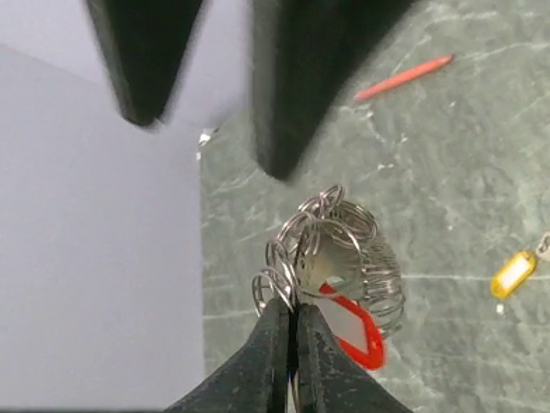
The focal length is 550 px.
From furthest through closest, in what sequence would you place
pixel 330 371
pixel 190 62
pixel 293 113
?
1. pixel 190 62
2. pixel 293 113
3. pixel 330 371

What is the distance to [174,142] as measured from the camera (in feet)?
3.306

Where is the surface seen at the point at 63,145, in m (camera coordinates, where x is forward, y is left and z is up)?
(0.854, 0.319, 0.091)

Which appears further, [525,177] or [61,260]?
[61,260]

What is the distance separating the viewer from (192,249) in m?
0.926

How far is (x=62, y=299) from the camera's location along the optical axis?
29.32 inches

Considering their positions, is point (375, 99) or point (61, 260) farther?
point (61, 260)

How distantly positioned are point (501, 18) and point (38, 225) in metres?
0.633

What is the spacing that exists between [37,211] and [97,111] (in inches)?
8.70

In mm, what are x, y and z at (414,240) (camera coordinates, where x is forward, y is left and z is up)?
(565, -145, -36)

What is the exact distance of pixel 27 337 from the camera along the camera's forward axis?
0.692 m

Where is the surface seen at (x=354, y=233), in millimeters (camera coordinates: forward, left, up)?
(172, -25, -9)

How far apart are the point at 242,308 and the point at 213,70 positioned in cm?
40.3

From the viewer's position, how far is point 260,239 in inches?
31.17

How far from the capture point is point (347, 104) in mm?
718

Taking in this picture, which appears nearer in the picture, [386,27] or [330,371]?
[330,371]

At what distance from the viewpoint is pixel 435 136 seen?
58.0 centimetres

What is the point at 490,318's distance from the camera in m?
0.471

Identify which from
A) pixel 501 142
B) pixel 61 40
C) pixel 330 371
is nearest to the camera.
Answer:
pixel 330 371

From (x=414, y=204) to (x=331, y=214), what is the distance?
1.395 feet

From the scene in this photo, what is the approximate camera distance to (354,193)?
0.660 m

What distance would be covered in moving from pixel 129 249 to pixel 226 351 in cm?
21.8
